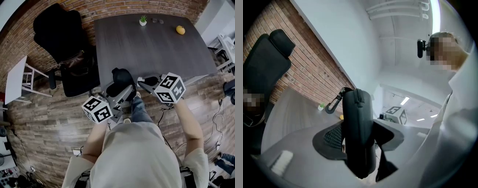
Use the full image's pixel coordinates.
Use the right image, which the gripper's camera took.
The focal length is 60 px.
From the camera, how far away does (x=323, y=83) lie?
0.751 metres

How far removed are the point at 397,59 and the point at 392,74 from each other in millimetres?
691

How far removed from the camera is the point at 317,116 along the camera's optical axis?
446 millimetres

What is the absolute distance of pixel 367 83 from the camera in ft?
5.044

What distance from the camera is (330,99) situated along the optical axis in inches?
36.75

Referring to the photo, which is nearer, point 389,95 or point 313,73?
point 313,73

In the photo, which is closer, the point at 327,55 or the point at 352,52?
the point at 327,55

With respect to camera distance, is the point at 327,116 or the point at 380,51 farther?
the point at 380,51

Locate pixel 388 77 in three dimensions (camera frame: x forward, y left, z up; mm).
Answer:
(1762, -1009, 555)

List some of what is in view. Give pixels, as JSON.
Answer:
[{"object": "black clip", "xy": [331, 105]}, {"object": "case", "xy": [357, 125]}]

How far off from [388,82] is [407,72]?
0.860m

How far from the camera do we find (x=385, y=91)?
3.542m

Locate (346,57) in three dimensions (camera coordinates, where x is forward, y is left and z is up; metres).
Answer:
(0.764, 0.194, 0.556)

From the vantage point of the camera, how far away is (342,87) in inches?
41.61

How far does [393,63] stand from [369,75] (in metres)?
1.304

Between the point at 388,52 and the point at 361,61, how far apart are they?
1.388m

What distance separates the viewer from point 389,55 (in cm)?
169.0

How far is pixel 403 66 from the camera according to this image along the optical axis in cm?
170.6
